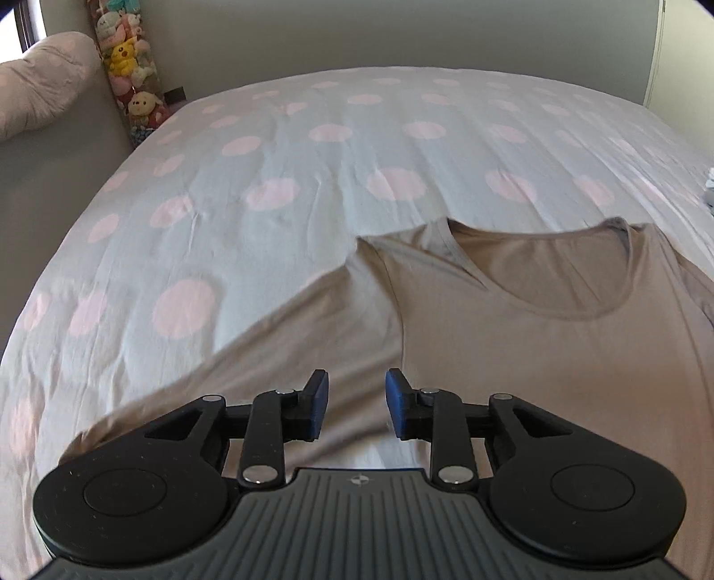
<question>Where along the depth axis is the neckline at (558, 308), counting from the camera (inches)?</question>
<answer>10.4 in</answer>
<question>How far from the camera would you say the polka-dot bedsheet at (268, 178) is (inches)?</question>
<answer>16.5 in</answer>
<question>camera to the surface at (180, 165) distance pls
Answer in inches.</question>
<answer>19.6 in</answer>
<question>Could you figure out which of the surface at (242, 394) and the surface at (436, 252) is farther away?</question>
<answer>the surface at (436, 252)</answer>
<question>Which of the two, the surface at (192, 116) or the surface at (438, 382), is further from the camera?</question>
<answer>the surface at (192, 116)</answer>
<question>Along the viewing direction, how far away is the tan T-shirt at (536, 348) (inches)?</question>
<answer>9.6 in</answer>
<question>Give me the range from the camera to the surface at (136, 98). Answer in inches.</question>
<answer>48.8 in</answer>
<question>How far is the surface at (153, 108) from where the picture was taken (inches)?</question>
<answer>52.3 in</answer>
